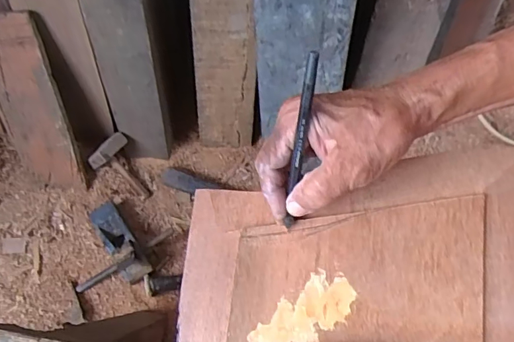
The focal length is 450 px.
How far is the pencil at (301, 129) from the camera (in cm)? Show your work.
Edge pixels: (314, 50), (287, 228)
True span across the line of sight ≈ 13.1 cm
Span in pixels = √((314 - 287)² + (228 - 50)²) = 180 px
Depth = focal length × true span / span in pixels = 450 × 13.1 / 180 = 32.8 cm
